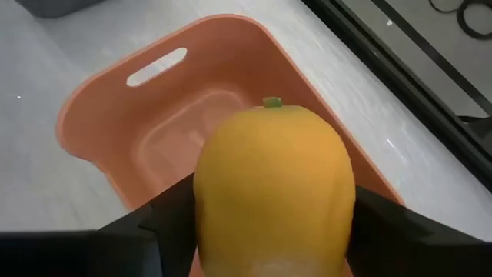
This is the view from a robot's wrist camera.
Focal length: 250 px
Measure the sideways offset of the orange basket at (116, 115) from the jaws. I need it in mm.

105 left

Along the gripper's pointing direction, would the orange basket at (116, 115) lie beyond a 110 millimeters advance? Answer yes or no.

no

fingers to the yellow-orange fruit at (273, 191) how far
I need it in mm. Leave out the unit.

39

